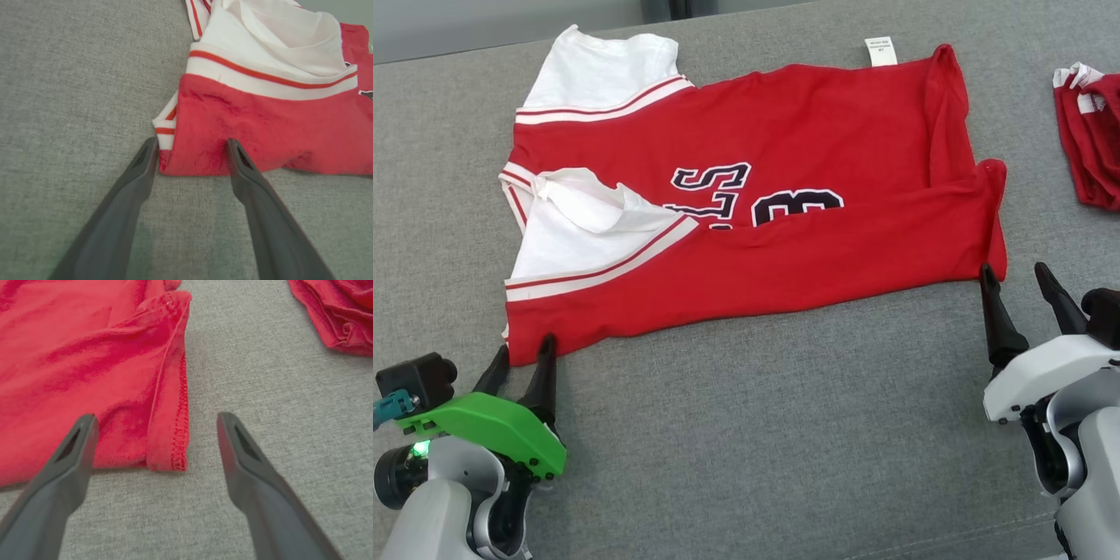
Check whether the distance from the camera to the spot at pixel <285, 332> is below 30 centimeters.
Yes.
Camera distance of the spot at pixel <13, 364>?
From where the picture was taken, the spot at pixel <13, 364> is about 18 centimeters away.
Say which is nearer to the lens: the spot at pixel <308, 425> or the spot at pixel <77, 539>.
From the camera's viewpoint, the closer of the spot at pixel <308, 425> and the spot at pixel <77, 539> is the spot at pixel <77, 539>.
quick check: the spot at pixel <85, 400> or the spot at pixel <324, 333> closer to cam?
Comparing the spot at pixel <85, 400> with the spot at pixel <324, 333>, the nearer to the camera is the spot at pixel <85, 400>.
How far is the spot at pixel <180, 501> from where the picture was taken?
The estimated depth of the spot at pixel <180, 501> from the camera is 14 centimeters.
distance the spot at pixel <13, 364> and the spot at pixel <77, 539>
The spot at pixel <13, 364> and the spot at pixel <77, 539> are 12 centimeters apart.
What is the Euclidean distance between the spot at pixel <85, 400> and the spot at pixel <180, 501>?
Going straight from the spot at pixel <85, 400> to the spot at pixel <180, 501> covers 7 centimeters.
